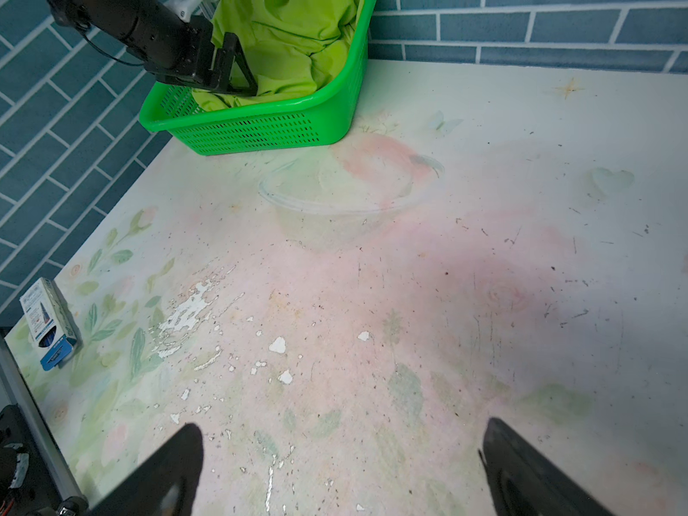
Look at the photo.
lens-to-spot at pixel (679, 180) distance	283 mm.
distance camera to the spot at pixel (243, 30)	471 mm.
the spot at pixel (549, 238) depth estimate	293 mm.
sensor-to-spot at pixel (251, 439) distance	287 mm.
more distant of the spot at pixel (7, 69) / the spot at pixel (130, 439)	The spot at pixel (7, 69).
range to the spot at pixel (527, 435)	228 mm.
